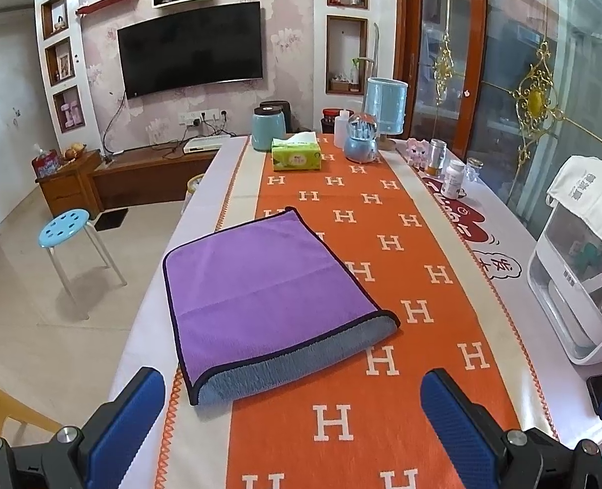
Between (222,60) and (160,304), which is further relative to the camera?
(222,60)

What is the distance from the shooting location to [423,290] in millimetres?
484

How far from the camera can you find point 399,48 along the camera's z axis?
1476mm

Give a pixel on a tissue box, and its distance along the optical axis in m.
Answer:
(295, 154), 0.819 m

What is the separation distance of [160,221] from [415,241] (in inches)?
75.69

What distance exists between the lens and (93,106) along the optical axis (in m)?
2.00

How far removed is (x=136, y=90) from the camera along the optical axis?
1974 mm

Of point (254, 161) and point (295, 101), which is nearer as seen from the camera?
point (254, 161)

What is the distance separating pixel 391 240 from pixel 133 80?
239.0cm

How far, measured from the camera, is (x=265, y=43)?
6.341 feet

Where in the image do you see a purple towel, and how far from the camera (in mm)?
(261,290), 471 mm

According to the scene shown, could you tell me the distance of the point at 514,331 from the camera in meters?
0.41

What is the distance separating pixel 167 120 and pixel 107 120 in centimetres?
57.7

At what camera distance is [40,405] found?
2.947ft

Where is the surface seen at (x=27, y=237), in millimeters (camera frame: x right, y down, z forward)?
(-2522, -178, 1992)

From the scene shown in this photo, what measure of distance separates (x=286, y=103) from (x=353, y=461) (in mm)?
2226

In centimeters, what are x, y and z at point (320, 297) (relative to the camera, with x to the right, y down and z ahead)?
(3.0, 8.0, 46.3)

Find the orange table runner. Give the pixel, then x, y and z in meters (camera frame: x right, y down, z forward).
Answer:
(356,425), at (0.067, 0.206, 0.305)

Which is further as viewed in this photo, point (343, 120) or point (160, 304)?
point (343, 120)

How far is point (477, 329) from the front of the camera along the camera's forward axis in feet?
1.37
